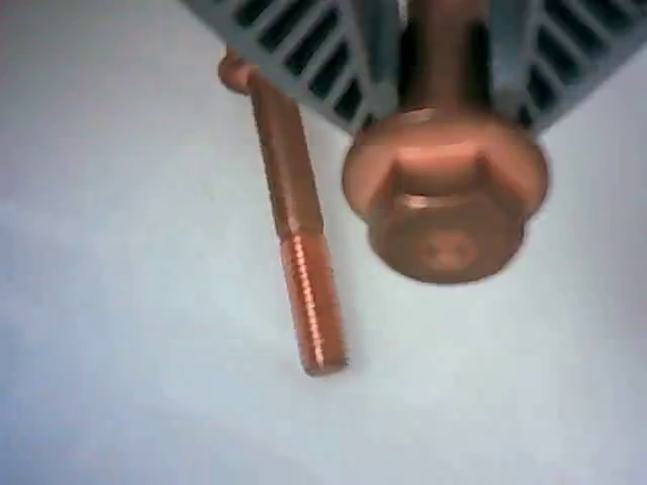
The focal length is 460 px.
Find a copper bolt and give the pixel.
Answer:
(445, 202)

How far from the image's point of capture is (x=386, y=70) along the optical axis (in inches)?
2.77

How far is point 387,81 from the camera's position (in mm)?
71
